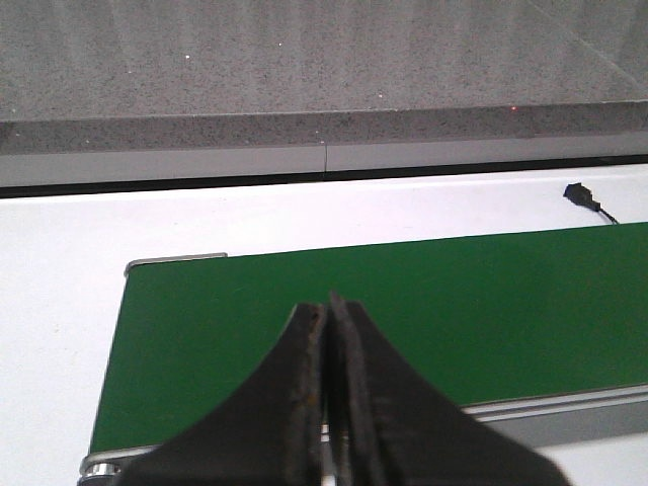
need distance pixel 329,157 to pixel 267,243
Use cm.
14.0cm

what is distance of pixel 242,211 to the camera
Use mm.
559mm

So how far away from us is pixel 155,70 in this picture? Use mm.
605mm

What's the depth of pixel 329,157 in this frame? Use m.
0.593m

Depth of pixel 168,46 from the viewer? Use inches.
26.0in

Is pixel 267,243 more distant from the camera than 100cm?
no

